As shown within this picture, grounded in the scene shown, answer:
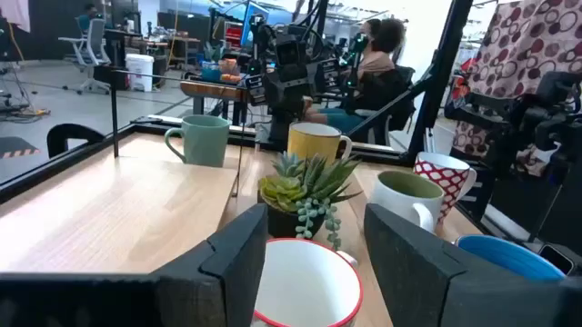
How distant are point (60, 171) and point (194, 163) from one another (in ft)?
0.734

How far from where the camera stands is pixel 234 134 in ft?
2.559

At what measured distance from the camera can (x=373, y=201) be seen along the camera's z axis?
1.395ft

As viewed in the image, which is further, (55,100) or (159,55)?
(159,55)

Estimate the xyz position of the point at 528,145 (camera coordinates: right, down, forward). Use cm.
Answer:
(59.6, -5.2, 73.6)

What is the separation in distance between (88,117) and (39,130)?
1.597ft

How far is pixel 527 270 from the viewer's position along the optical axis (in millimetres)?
263

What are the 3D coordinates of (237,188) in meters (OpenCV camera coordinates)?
(-0.100, 0.040, 0.531)

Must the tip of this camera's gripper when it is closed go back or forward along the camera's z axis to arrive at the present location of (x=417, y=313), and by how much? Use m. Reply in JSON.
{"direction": "back", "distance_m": 0.038}

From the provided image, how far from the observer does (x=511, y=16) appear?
236.4 cm

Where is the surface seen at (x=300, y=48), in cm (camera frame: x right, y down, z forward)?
(1.4, -22.8, 56.8)

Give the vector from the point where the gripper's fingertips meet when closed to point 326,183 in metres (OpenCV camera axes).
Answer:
(0.034, 0.004, 0.276)

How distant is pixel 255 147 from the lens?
752 millimetres

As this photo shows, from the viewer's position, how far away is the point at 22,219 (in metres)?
0.373

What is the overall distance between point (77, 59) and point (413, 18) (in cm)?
470.2

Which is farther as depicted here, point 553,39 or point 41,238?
point 553,39

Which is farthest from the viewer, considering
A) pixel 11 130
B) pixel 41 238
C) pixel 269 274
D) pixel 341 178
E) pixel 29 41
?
pixel 29 41

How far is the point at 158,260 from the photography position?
27.3 centimetres

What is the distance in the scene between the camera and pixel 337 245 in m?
0.389

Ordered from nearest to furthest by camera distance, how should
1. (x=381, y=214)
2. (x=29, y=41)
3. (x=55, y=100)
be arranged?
(x=381, y=214), (x=55, y=100), (x=29, y=41)

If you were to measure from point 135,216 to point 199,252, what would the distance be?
1.028 feet

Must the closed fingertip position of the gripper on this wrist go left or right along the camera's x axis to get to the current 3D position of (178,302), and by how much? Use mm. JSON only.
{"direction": "left", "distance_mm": 25}

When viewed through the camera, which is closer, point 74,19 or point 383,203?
point 383,203

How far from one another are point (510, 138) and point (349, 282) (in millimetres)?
744

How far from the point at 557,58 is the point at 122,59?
5.125 meters

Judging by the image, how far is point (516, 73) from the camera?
2264 mm

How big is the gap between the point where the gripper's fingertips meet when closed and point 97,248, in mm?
264
